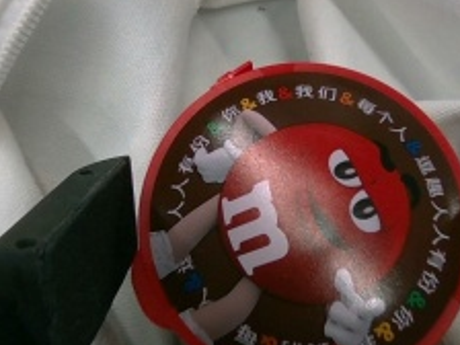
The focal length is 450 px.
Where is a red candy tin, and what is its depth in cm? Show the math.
Pixel: (307, 226)
Opposite edges: (155, 154), (458, 305)
Span in the image = √((458 − 155)² + (305 − 154)²) = 339 px
Physical span ≈ 6.3 cm
Distance from the camera = focal length × physical span / span in the image = 450 × 6.3 / 339 = 8.4 cm
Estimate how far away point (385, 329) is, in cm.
7.6
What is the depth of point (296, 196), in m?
0.082
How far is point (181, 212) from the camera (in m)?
0.083
